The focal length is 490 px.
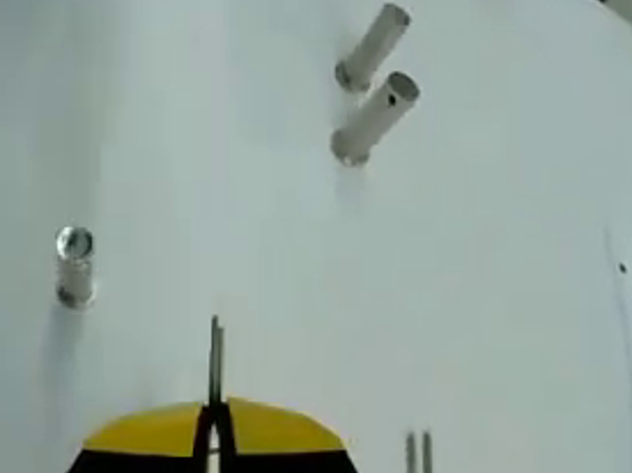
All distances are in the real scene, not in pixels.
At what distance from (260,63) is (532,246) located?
0.235 m

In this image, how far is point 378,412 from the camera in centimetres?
24.2

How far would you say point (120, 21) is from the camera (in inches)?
10.25

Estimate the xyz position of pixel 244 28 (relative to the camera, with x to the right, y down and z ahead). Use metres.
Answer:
(-0.043, -0.138, 0.299)

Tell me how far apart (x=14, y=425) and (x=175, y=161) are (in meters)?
0.154

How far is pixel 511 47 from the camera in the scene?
446 millimetres

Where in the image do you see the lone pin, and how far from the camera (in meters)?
(76, 267), 0.161 meters

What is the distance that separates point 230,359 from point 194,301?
0.106 ft

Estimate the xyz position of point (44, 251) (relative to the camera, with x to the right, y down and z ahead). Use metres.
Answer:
(-0.123, 0.009, 0.197)

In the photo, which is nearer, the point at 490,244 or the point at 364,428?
the point at 364,428

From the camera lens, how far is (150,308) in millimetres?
211

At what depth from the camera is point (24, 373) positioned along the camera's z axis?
0.175m

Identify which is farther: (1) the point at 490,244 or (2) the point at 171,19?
(1) the point at 490,244

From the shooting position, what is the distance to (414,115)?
335 millimetres

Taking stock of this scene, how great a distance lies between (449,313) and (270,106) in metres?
0.164

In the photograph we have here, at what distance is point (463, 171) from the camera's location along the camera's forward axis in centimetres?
33.5

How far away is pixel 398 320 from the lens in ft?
0.876

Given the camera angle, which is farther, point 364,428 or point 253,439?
point 364,428

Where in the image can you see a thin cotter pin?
[214,363]
